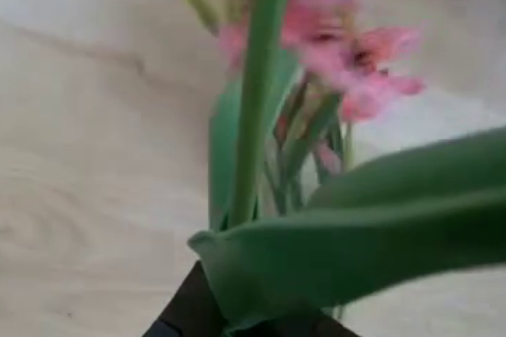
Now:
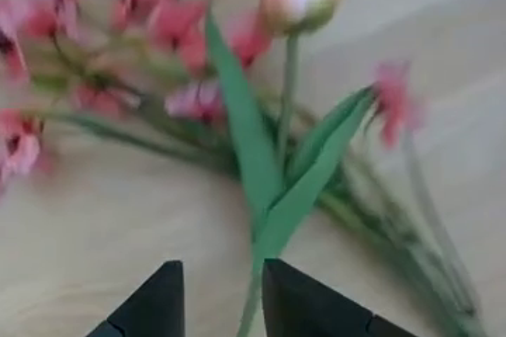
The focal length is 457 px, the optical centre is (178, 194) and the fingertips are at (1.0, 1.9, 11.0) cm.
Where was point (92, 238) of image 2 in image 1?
[112, 158]
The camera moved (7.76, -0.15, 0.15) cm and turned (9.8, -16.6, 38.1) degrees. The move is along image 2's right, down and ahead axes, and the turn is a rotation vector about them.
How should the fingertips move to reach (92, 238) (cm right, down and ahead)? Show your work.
Match in image 1: (112, 158)
Lens distortion: small
Without the rotation = (112, 158) rotated by (-9.8, 16.6, -38.1) degrees = (253, 237)
Disparity in x = 253 - 92 = 161 px
Pixels from centre = 253 - 178 = 75 px
Depth = (focal length * move right - pixels from centre * move ahead) / disparity = (457 * 7.76 - 75 * 0.15) / 161 = (3546.32 - 11.25) / 161 = 3535.07 / 161 = 22.0 cm
Right of the camera = (x - centre x) * depth / focal length = (92 - 178) * 22.0 / 457 = -4.1 cm
Down from the camera = (y - centre y) * depth / focal length = (238 - 194) * 22.0 / 457 = 2.1 cm
Offset = (right, down, depth) - fingertips = (-4.1, 2.1, 22.0) - (1.0, 1.9, 11.0) = (-5.1, 0.2, 11.0) cm
Between the fingers? no
